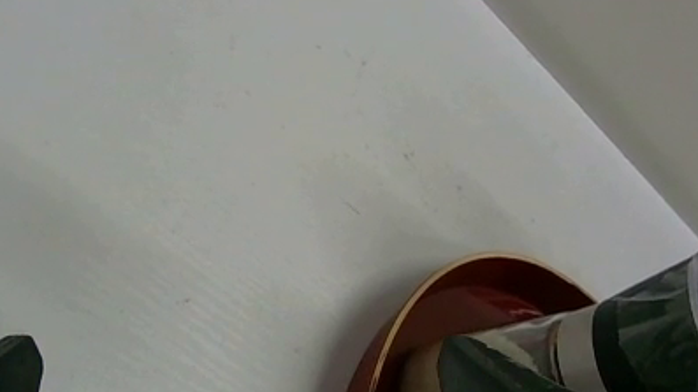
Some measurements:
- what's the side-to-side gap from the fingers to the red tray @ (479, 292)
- 0.124 m to the right
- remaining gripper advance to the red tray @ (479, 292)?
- around 0.146 m
